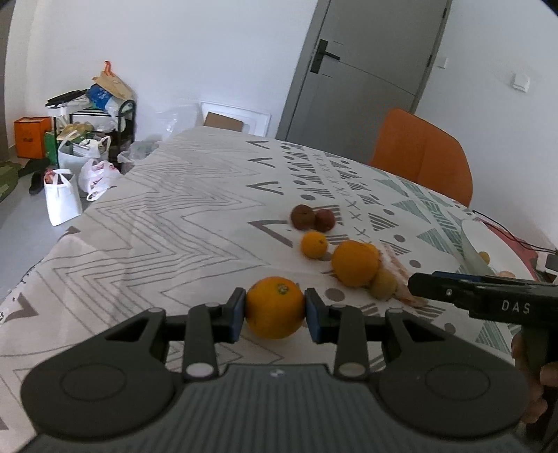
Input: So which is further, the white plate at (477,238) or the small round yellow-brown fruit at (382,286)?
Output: the white plate
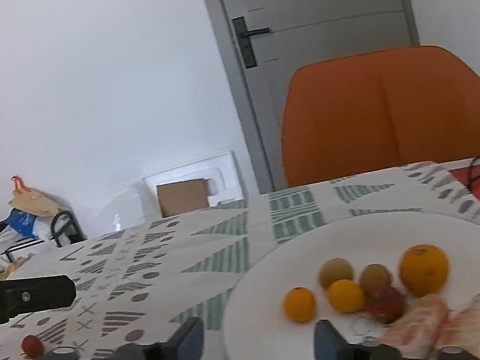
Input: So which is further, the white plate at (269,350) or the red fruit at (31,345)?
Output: the red fruit
